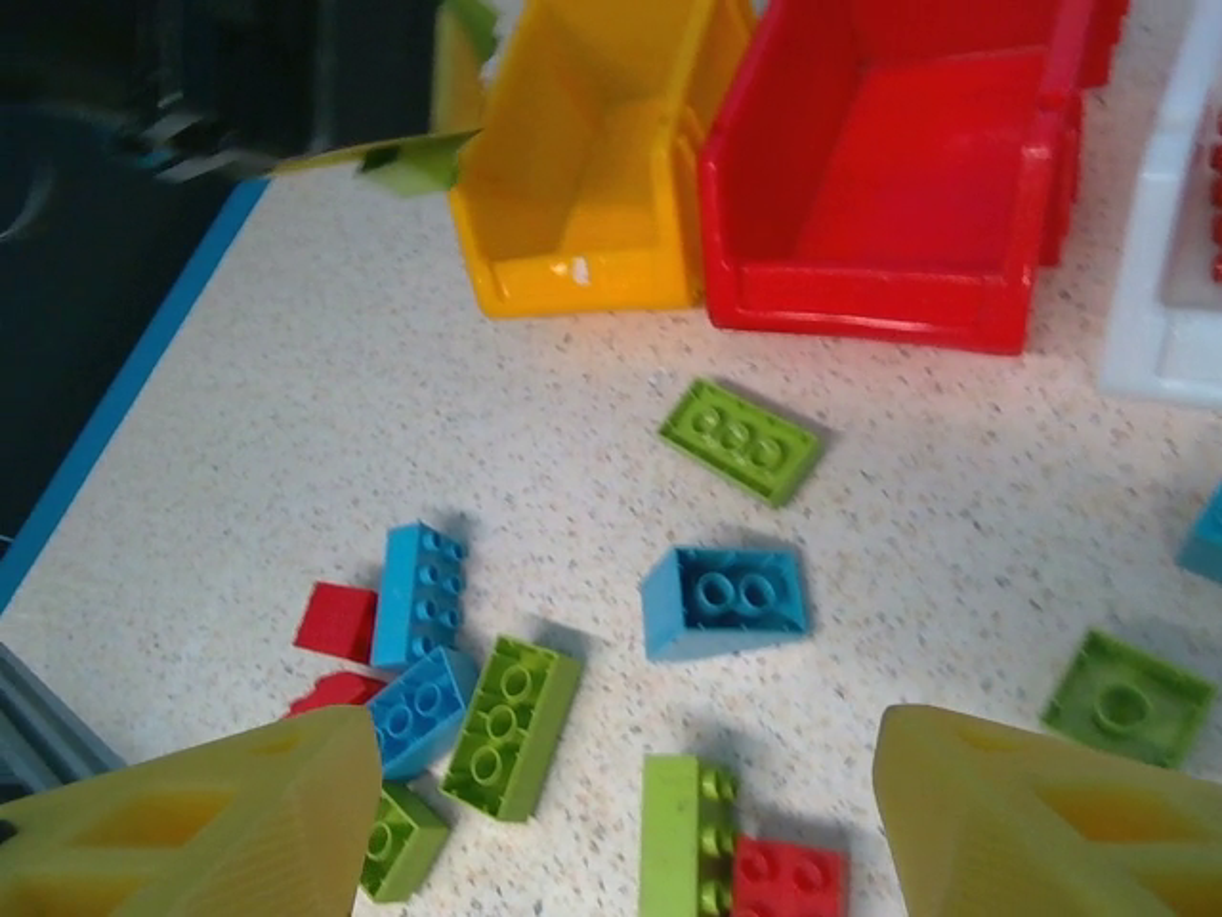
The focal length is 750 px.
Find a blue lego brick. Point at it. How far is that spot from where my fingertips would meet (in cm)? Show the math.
Where the fingertips would meet: pixel (624, 744), depth ≈ 9.3 cm
Blue lego brick: pixel (715, 602), depth ≈ 26.8 cm
Forward = object depth - fingertip depth = 26.8 - 9.3 = 17.5 cm
Right of the fingertips ≈ 3.5 cm
Down from the fingertips ≈ 1.4 cm
Distance = √(forward² + right² + down²) = √(17.5² + 3.5² + 1.4²) = 17.9 cm
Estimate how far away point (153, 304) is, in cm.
66.0
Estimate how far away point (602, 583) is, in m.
0.32
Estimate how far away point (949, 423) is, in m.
0.28
